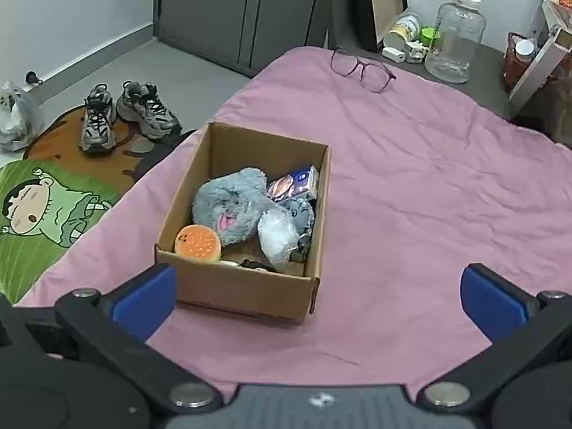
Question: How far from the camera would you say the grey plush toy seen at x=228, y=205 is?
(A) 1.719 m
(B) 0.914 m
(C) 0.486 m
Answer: (C)

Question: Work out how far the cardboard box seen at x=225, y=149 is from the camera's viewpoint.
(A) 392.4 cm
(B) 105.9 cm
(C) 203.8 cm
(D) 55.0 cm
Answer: (D)

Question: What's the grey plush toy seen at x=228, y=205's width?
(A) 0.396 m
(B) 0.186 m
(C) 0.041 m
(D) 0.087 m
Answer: (D)

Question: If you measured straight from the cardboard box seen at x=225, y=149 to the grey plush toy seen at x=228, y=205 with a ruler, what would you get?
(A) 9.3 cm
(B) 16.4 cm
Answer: (A)

